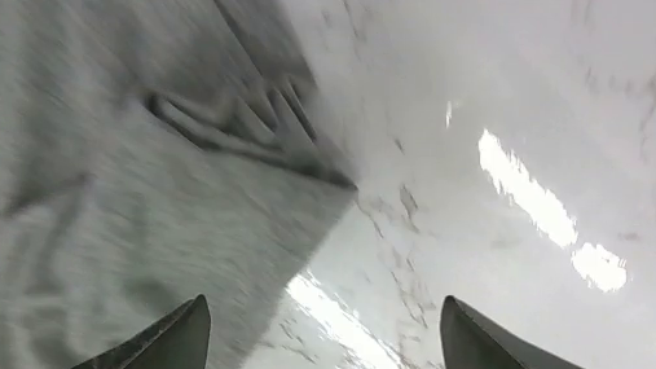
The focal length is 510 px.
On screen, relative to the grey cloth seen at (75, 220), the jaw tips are lower.
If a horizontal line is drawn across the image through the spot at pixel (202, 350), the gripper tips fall above it.
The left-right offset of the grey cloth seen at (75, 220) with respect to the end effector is 105mm to the left.
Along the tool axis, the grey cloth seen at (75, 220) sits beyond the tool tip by 64mm.
